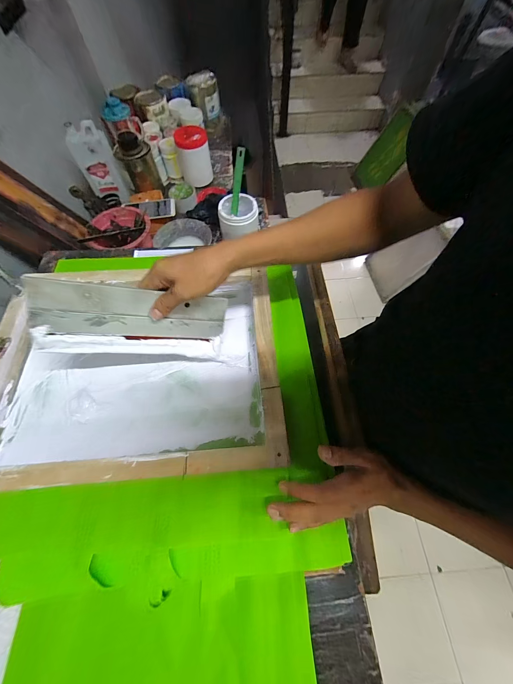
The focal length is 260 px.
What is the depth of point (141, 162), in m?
0.760
